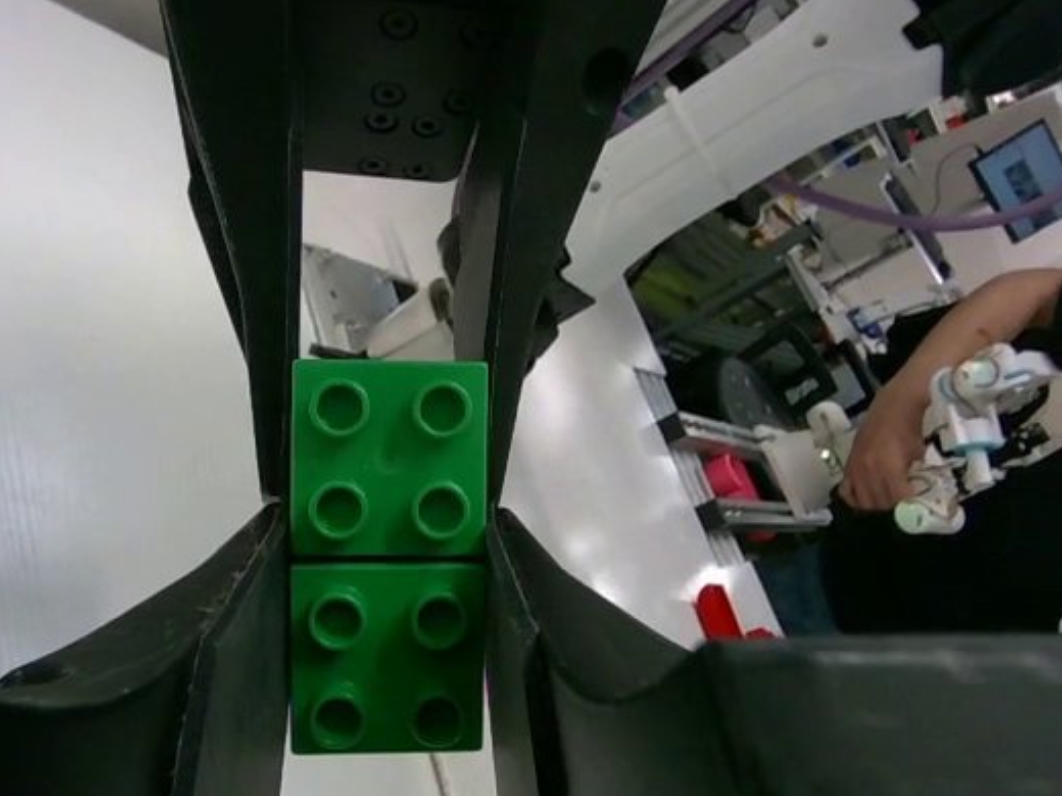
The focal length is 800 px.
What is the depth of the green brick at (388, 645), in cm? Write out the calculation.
Real span ≈ 3.1 cm
Endpoints: (388, 564), (388, 752)
Apparent span = 752 − 564 = 188 px
Distance = focal length × real span ÷ apparent span = 800 × 3.1 ÷ 188 = 13.2 cm
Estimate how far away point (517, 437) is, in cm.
65.4
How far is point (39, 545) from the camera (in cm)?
32.6
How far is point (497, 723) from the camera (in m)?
0.119
